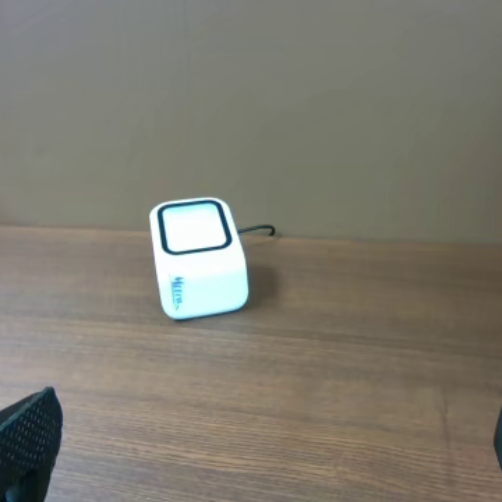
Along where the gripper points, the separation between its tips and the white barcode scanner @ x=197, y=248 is 0.348 m.
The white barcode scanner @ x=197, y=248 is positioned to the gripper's left.
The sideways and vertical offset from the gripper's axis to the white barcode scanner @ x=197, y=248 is 0.085 m to the left and 0.119 m down.
